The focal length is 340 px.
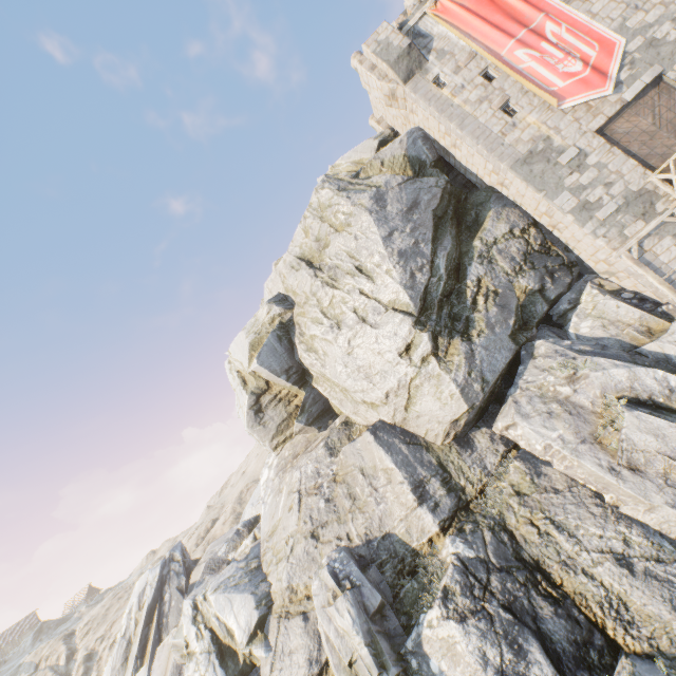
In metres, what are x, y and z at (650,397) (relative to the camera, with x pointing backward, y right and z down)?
(-10.52, 9.71, 1.86)

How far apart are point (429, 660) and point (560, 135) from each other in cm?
1904

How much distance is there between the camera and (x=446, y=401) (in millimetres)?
13477

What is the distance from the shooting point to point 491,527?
36.9 feet

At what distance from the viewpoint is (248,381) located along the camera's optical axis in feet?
74.3

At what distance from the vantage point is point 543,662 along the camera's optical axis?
27.6 feet

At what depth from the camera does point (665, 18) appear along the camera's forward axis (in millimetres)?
13039

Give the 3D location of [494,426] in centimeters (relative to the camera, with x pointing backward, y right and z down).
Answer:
(-1341, 622, 350)

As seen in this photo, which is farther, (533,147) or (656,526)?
(533,147)

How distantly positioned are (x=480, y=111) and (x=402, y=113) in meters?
4.71

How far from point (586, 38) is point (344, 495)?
2154 centimetres

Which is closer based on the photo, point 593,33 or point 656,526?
point 656,526

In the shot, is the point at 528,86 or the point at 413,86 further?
the point at 413,86

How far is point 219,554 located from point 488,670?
50.5 feet

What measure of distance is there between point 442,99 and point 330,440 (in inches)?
676

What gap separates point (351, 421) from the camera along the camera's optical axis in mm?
17781

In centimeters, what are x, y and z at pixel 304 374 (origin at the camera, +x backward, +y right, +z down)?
(-2009, -198, 217)

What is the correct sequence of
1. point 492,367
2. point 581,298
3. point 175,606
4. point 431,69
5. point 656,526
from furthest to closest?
point 175,606 > point 431,69 > point 581,298 > point 492,367 > point 656,526

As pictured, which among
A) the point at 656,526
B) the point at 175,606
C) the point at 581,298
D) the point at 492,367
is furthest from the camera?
the point at 175,606

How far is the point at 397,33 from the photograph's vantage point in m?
15.8

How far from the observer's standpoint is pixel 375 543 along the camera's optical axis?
1292 cm

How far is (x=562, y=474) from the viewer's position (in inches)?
450

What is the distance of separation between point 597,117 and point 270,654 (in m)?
24.0
